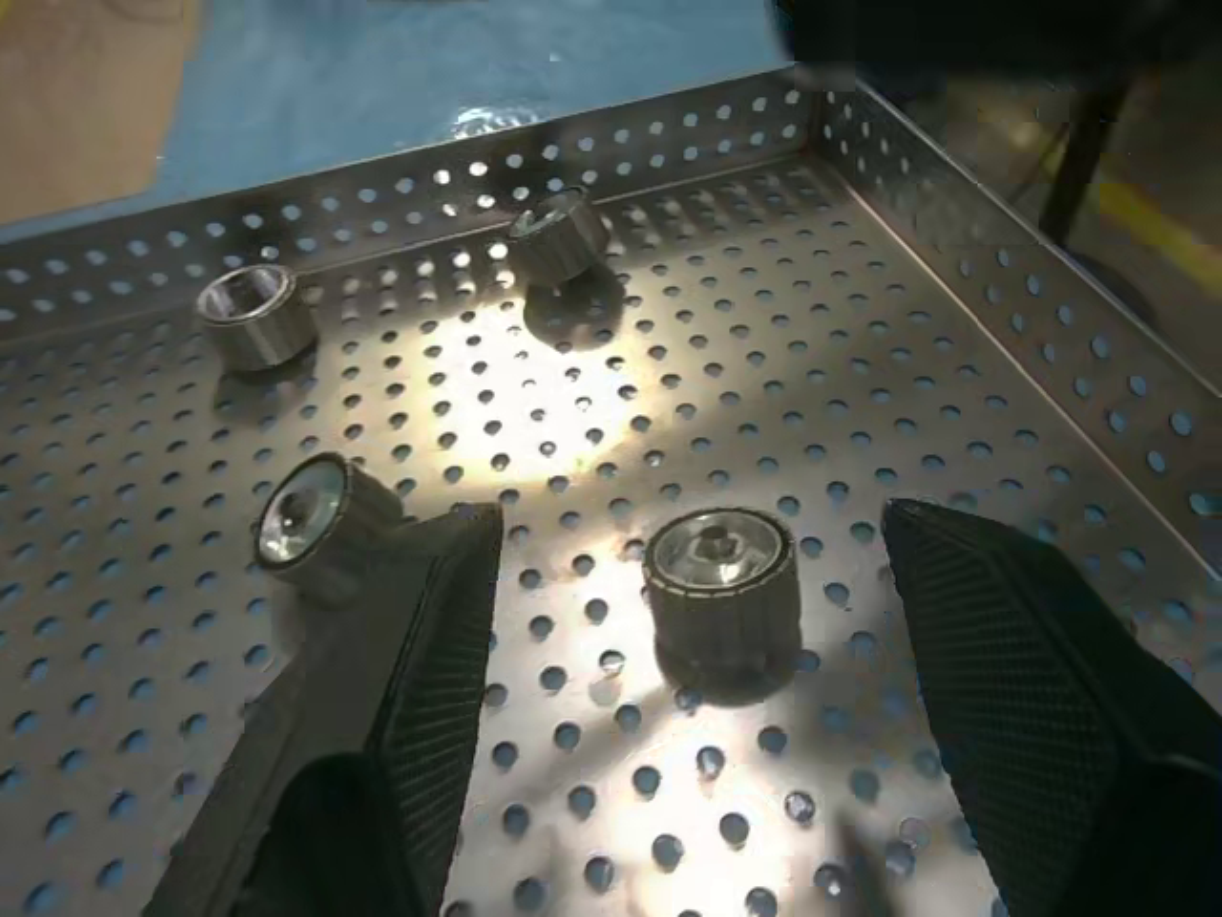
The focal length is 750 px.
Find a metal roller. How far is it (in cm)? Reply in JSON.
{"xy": [256, 319], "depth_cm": 25.7}
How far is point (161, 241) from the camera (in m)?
0.293
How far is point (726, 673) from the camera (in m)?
0.178
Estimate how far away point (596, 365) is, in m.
0.253
